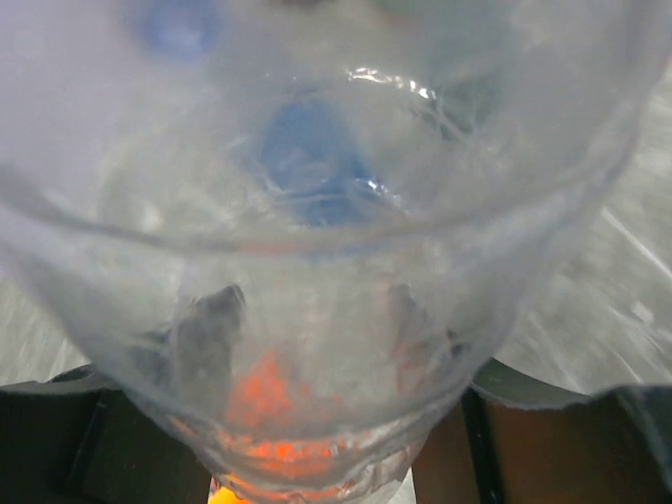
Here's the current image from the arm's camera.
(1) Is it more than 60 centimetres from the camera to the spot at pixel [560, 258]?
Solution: Nope.
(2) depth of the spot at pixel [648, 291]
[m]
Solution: 0.244 metres.
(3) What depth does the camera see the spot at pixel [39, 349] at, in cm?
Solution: 45.4 centimetres.
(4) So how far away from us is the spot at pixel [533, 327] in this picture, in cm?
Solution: 26.3 centimetres.
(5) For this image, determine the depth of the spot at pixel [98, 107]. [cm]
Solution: 48.8 centimetres.
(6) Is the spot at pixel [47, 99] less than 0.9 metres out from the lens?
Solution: Yep.
